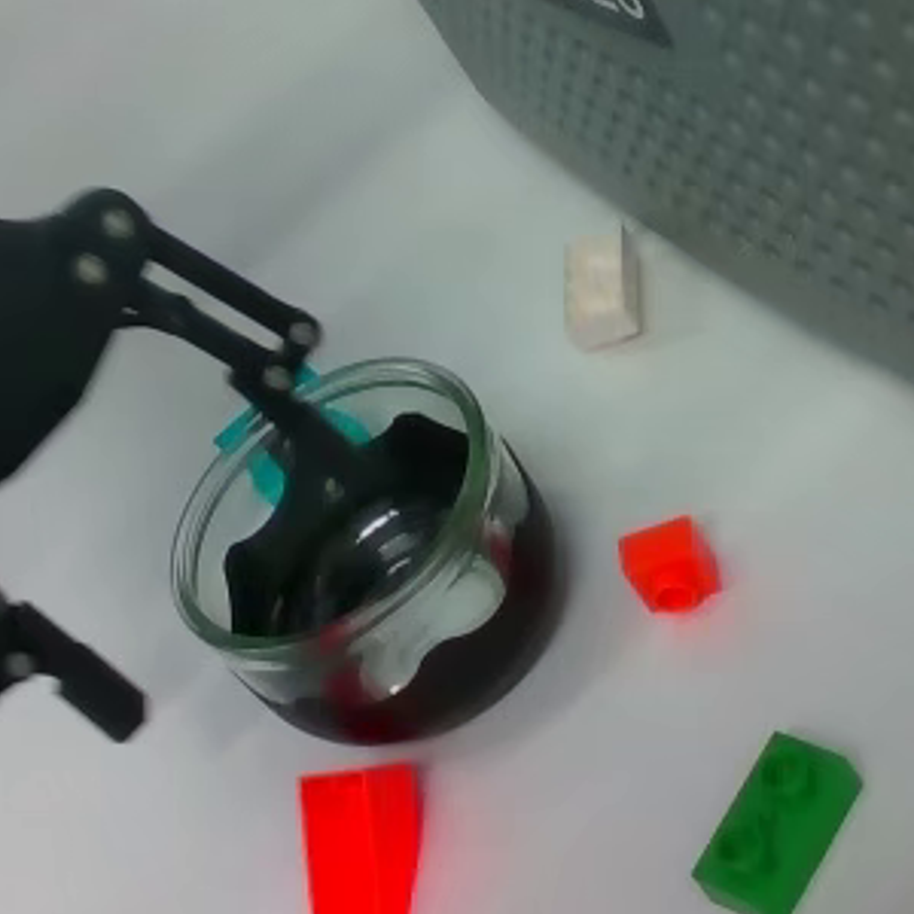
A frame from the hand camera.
(1) Given that the green block near column 778, row 827 won't move, must the small red block near column 367, row 811 go left or right to reach it?
Solution: right
(2) Is the green block near column 778, row 827 narrow enough to go between the gripper's fingers at their full opening of 4 cm? True or false?
Solution: True.
